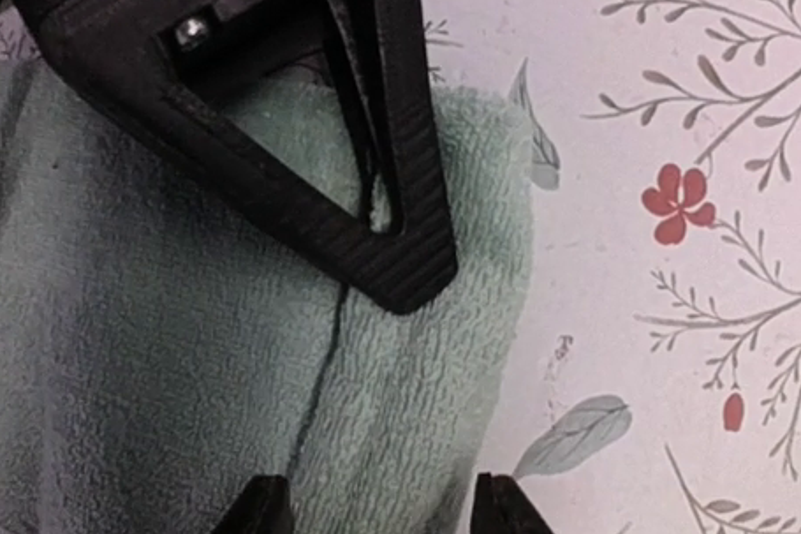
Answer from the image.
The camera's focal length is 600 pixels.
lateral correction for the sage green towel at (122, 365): left
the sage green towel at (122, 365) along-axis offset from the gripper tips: 3 cm
